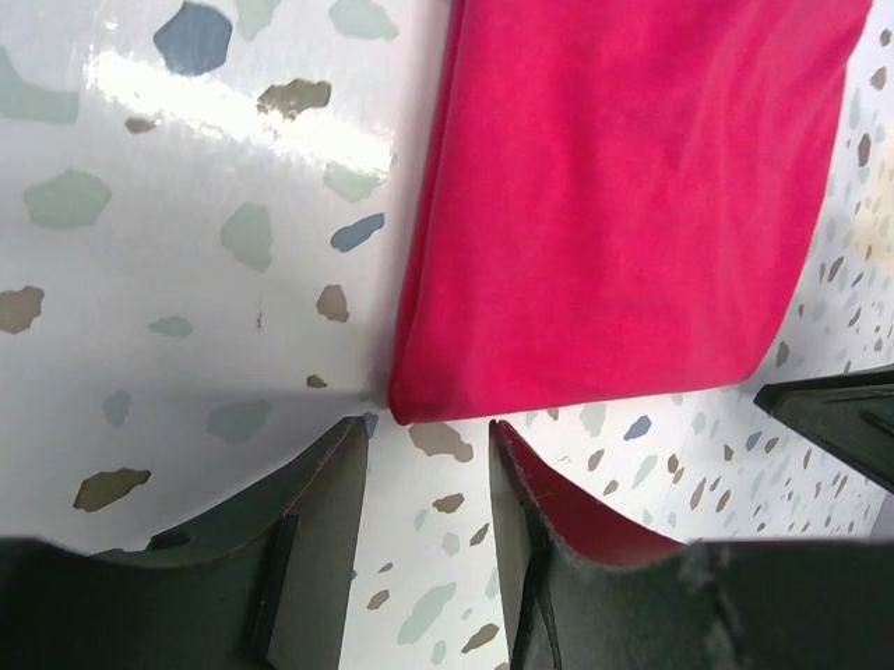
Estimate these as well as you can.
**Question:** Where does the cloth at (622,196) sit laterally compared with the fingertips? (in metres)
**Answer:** 0.062 m to the right.

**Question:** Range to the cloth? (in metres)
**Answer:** 0.174 m.

